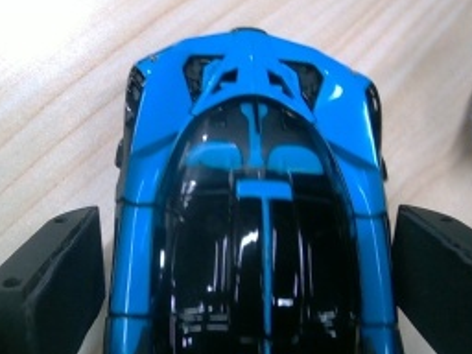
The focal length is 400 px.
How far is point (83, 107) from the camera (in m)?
0.129
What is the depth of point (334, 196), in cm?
7.9
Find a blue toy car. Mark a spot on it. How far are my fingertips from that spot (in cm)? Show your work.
Where the fingertips would meet: pixel (243, 227), depth: about 11.2 cm
Blue toy car: pixel (253, 336), depth: about 6.7 cm
Forward = object depth - fingertip depth = 6.7 - 11.2 = -4.5 cm
Right of the fingertips: about -0.3 cm
Down from the fingertips: about 1.5 cm
Total distance = sqrt(forward^2 + right^2 + down^2) = sqrt((-4.5)^2 + (-0.3)^2 + 1.5^2) = 4.8 cm
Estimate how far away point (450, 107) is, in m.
0.137
